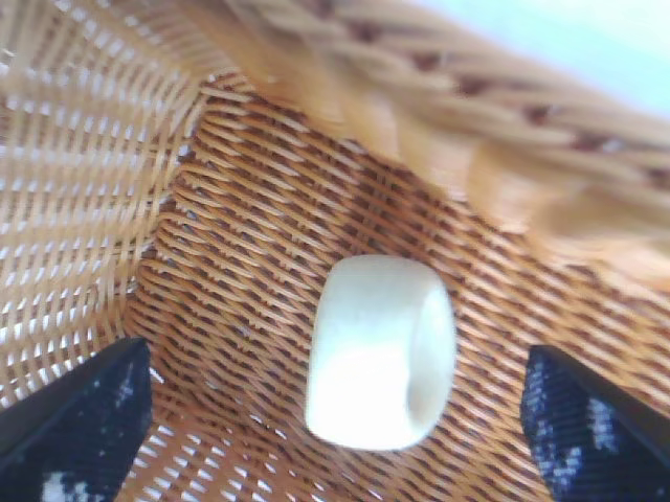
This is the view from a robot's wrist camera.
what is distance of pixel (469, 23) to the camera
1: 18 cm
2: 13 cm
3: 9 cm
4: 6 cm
1
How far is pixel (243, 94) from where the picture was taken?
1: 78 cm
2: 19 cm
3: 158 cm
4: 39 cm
2
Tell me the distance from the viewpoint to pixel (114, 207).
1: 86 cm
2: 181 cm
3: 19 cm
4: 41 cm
3
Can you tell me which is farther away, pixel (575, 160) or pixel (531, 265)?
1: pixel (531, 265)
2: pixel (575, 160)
1
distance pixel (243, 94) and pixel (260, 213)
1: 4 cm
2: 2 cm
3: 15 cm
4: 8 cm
1
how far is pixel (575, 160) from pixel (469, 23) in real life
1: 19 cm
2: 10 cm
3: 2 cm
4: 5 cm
2
